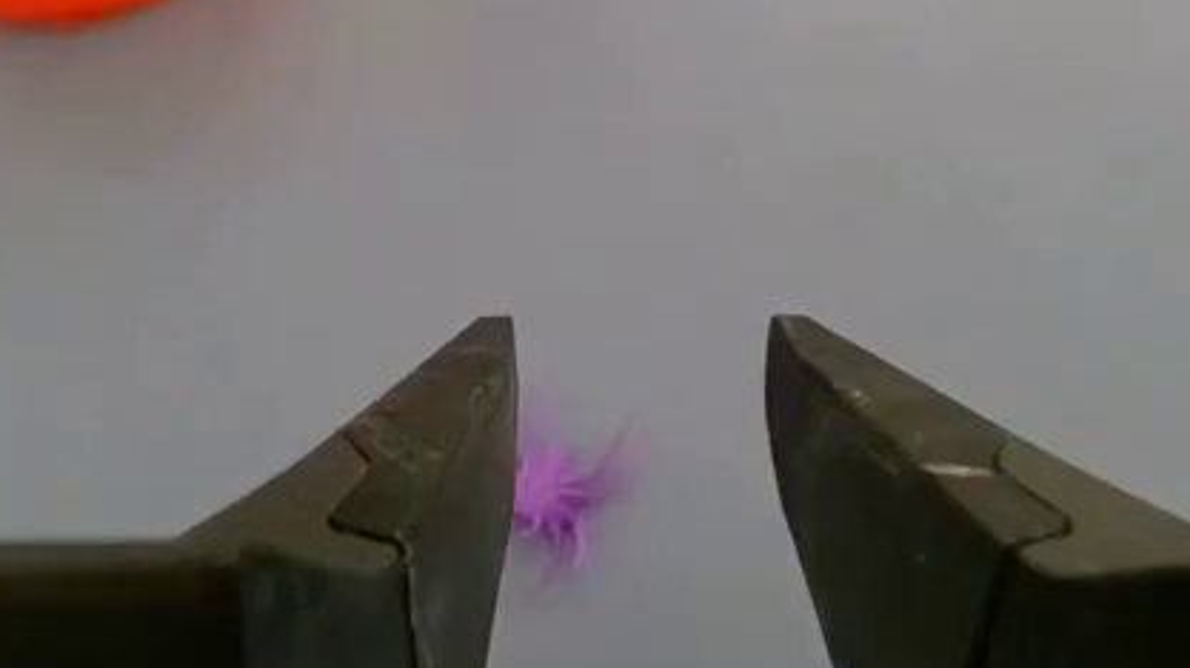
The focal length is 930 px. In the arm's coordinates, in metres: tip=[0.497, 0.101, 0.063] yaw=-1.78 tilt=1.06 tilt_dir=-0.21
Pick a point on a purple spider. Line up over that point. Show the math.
Purple spider: pixel (563, 489)
Where the gripper would land: (610, 558)
Gap right in the picture ≈ -0.008 m
Gap up in the picture ≈ 0.012 m
Picture right, in the arm's axes = (cos(yaw), sin(yaw)) = (cos(-1.78), sin(-1.78)) = (-0.208, -0.978)
Picture up, in the arm's axes = (-sin(yaw), cos(yaw)) = (0.978, -0.208)
Move = gap right × picture right + gap up × picture up = -0.008 × (-0.208, -0.978) + 0.012 × (0.978, -0.208) = (0.013, 0.005) m
Goal = tip + move = (0.497, 0.101) + (0.013, 0.005) = (0.510, 0.106) m
Length of the move = √(0.013² + 0.005²) = 0.014 m
Lined up to begin with (within 0.02 m)? 0.014 < 0.02, so yes
